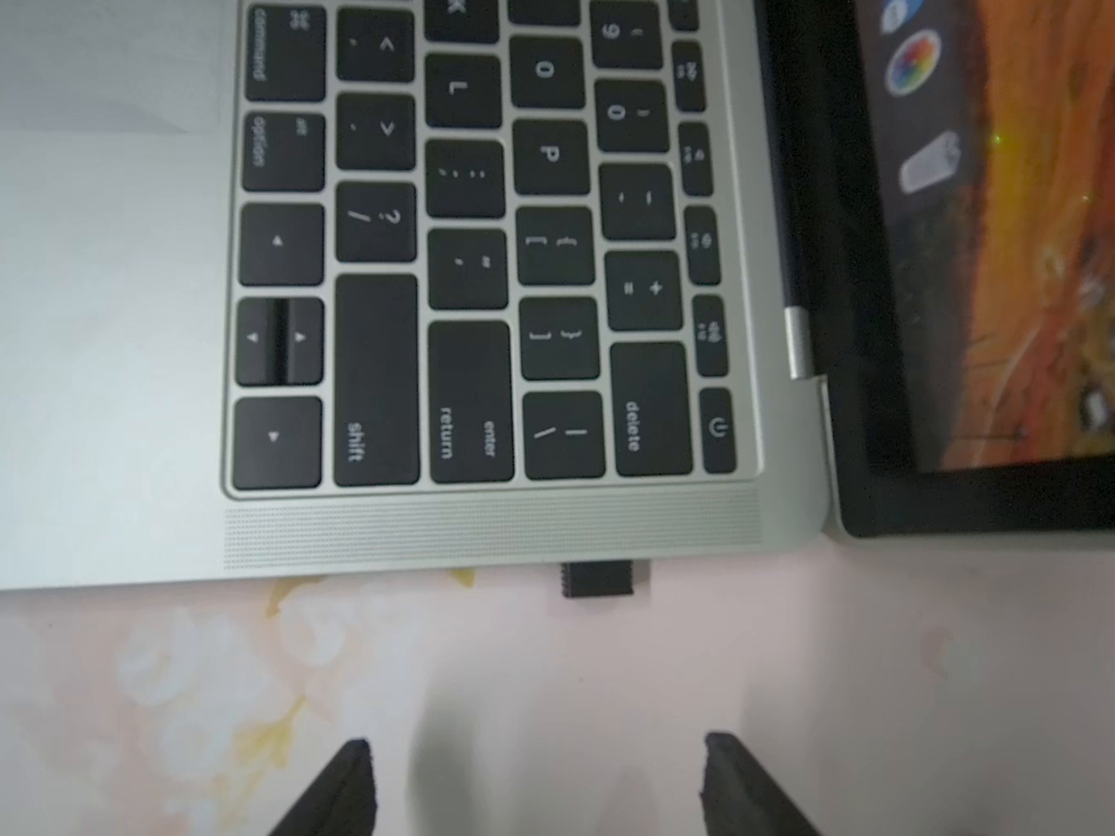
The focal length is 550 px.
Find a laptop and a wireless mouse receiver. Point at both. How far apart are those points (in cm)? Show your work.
Laptop: at (13, 358), depth ≈ 10.5 cm
Wireless mouse receiver: at (596, 580), depth ≈ 11.3 cm
Difference in the image plane ≈ 12.0 cm
Depth difference = 11.3 - 10.5 = 0.8 cm
Straight-line distance = sqrt(difference in the image plane^2 + depth difference^2) = sqrt(12.0^2 + 0.8^2) = 12.0 cm
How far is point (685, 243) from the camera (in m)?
0.121
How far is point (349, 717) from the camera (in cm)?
11.1
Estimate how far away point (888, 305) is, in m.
0.105
